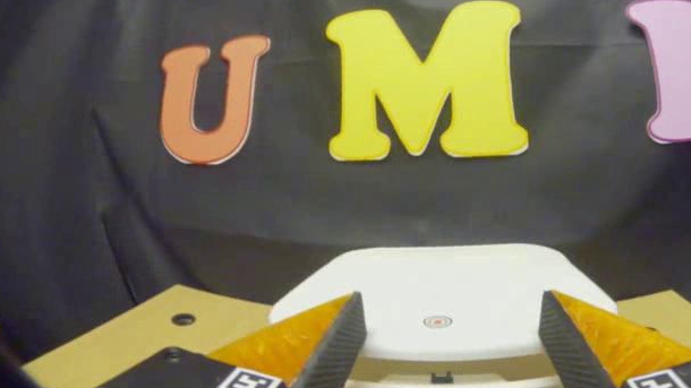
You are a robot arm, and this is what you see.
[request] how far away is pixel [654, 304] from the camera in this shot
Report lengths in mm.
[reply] around 490 mm
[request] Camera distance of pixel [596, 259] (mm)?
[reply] around 523 mm
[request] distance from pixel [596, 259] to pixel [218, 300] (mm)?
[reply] around 812 mm
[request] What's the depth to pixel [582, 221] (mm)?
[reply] around 514 mm
